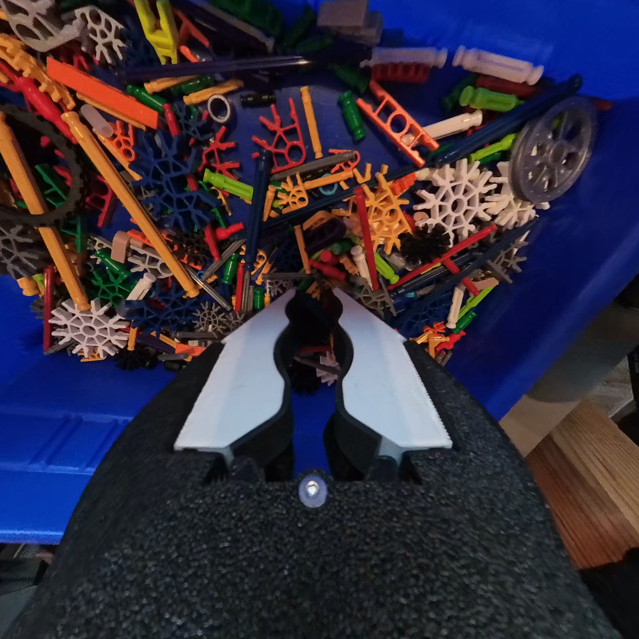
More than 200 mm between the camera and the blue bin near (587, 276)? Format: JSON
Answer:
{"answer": false}
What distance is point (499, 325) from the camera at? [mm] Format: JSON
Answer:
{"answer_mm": 155}
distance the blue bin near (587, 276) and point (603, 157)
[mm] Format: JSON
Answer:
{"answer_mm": 52}
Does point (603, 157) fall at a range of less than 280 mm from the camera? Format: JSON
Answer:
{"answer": true}
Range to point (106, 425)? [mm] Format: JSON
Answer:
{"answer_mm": 143}
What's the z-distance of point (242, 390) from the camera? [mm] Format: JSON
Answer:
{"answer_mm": 77}
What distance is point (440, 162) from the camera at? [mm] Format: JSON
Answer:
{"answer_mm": 115}
